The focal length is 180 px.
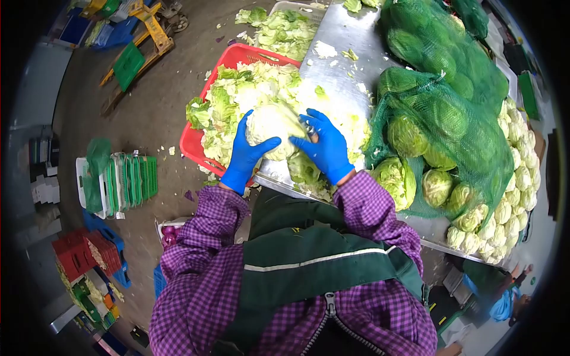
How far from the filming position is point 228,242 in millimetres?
414

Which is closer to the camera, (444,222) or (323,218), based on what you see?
(323,218)

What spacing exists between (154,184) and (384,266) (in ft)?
5.908

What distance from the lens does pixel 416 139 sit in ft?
1.275

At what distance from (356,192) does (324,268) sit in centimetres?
16.9

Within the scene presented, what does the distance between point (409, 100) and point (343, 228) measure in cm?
35.6

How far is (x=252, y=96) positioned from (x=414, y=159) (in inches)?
26.32

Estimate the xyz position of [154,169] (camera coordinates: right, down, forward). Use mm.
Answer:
(-1196, -59, 1396)

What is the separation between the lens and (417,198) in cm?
47.1

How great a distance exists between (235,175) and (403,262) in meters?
0.332

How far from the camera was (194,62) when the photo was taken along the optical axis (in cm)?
126.2

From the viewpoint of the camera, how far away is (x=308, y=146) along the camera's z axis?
0.342 m

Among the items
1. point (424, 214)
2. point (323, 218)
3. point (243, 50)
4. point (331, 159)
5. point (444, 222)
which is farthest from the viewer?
point (243, 50)

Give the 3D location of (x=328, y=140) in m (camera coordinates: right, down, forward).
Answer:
(0.085, -0.065, 0.323)

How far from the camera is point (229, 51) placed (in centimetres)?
68.9

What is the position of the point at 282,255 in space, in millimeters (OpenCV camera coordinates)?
(0, 96, 205)

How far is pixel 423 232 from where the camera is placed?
1.752ft

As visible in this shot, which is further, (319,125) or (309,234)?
(319,125)

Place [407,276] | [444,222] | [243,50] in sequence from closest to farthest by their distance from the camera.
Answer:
[407,276], [444,222], [243,50]

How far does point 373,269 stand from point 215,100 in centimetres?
76.4

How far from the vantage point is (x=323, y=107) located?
466 mm

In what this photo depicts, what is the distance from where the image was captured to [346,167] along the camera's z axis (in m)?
0.335

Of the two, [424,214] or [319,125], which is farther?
[424,214]
